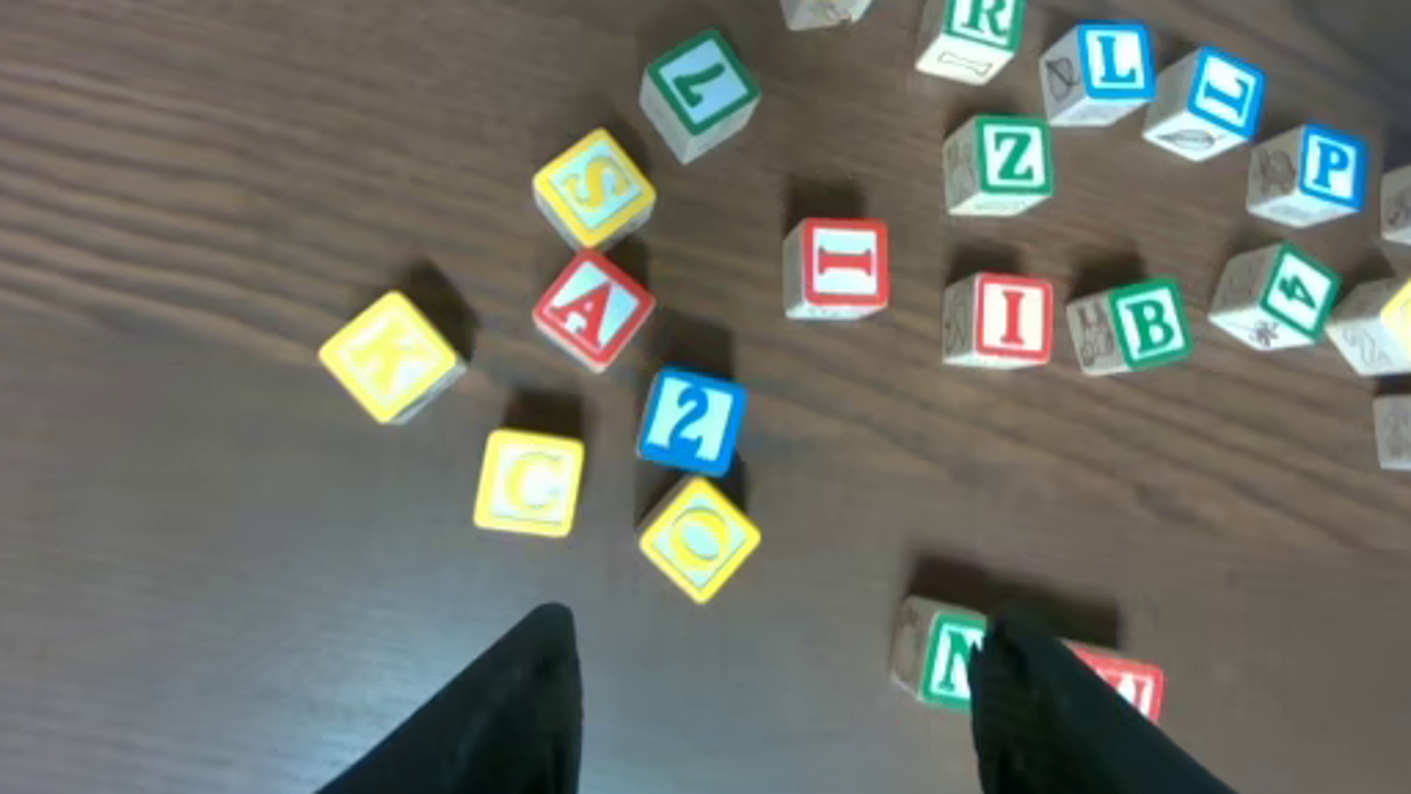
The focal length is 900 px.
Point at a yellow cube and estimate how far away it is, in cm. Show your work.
Location: (698, 533)
Edge pixels: (661, 501), (731, 571)
Size in pixels = √((731 - 661)² + (571 - 501)²) = 99 px
Actual size ≈ 3.2 cm
Depth = focal length · actual size / size in pixels = 900 · 3.2 / 99 = 29.1 cm
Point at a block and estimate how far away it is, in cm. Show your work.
Location: (392, 362)
Edge pixels: (353, 318), (429, 401)
Size in pixels = √((429 - 353)² + (401 - 318)²) = 113 px
Actual size ≈ 3.4 cm
Depth = focal length · actual size / size in pixels = 900 · 3.4 / 113 = 27.1 cm
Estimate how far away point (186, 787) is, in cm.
27.6
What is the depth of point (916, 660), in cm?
30.5
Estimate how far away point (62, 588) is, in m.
0.275
